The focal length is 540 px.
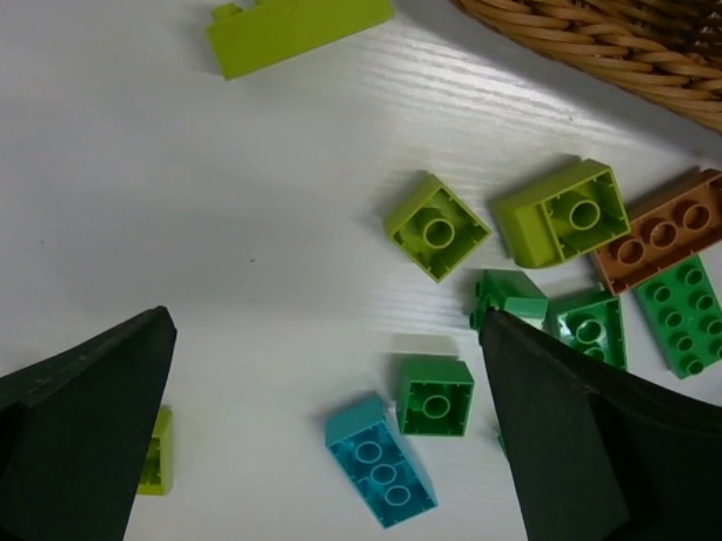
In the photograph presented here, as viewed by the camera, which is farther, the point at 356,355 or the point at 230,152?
the point at 356,355

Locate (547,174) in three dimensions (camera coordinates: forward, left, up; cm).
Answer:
(23.8, -8.2, 4.3)

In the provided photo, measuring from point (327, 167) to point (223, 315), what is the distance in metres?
0.085

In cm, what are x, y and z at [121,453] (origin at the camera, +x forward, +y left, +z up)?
(11.6, 5.2, -4.0)

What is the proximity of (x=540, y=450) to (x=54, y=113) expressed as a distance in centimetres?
21.5

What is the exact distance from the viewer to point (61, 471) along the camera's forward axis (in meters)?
0.092

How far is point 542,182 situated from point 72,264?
0.211m

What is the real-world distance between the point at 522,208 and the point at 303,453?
6.59 inches

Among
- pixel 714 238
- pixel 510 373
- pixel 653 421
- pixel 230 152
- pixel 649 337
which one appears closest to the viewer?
pixel 653 421

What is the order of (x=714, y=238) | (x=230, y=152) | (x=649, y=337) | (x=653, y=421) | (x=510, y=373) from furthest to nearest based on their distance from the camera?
(x=649, y=337) → (x=714, y=238) → (x=230, y=152) → (x=510, y=373) → (x=653, y=421)

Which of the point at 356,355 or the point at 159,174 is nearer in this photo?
the point at 159,174

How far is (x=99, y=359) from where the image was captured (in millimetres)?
105

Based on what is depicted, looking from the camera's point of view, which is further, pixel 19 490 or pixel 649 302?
pixel 649 302

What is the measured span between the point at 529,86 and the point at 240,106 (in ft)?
0.395

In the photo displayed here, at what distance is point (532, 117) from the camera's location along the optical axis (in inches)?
8.99

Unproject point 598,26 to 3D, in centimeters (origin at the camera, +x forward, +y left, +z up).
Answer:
(16.2, -7.2, 7.4)

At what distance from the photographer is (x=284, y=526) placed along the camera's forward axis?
30.3 cm

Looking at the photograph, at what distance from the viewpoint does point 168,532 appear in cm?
29.9

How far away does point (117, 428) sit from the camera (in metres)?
0.114

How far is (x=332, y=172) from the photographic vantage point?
23.1 centimetres

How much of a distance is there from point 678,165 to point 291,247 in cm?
17.7

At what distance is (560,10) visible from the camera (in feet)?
0.520

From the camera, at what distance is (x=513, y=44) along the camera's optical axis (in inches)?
8.53
